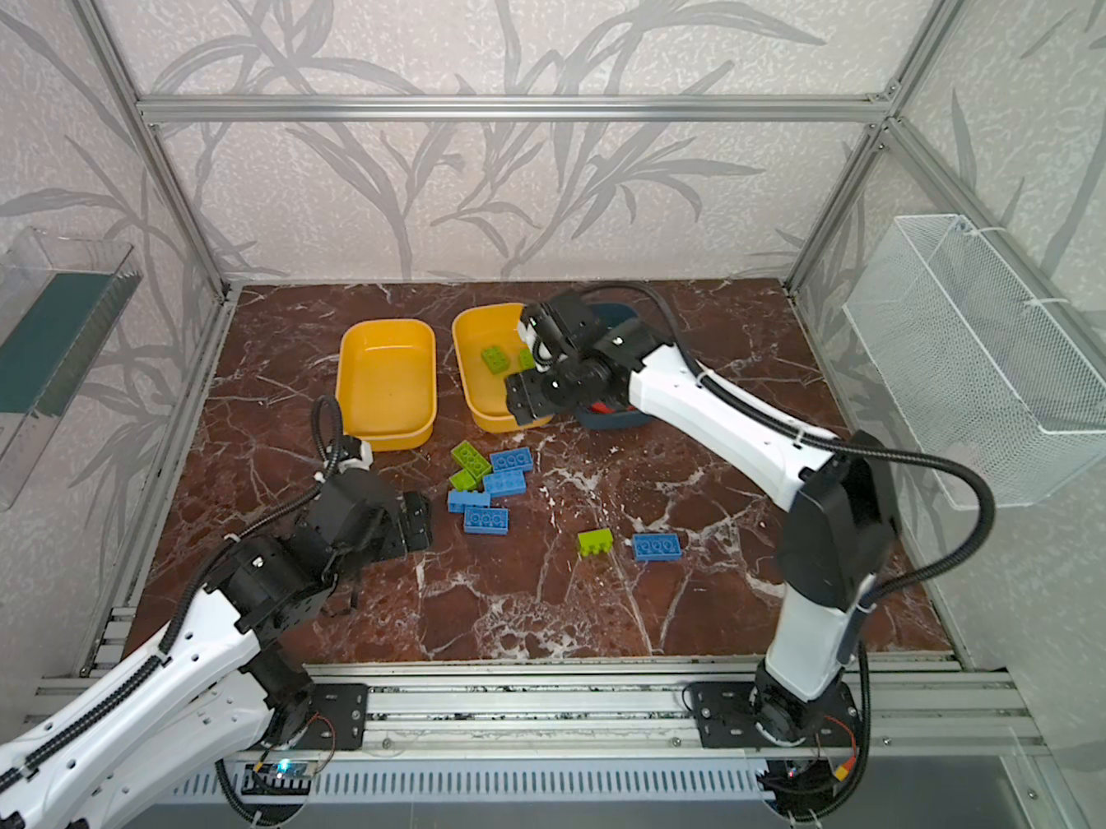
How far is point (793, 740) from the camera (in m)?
0.667
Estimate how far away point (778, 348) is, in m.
1.132
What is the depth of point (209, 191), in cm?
109.6
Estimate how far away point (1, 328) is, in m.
0.717
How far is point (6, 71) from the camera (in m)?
0.726
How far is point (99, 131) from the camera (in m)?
0.901
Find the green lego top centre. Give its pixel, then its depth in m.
(473, 465), 0.953 m
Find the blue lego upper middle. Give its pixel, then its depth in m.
(502, 480), 0.939 m
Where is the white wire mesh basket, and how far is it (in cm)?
(1023, 421), 61.3 cm
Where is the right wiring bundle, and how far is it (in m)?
(801, 786), 0.735 m
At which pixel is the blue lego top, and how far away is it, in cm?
(506, 460), 95.5 cm
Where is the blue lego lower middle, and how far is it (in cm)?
(477, 520), 90.1 cm
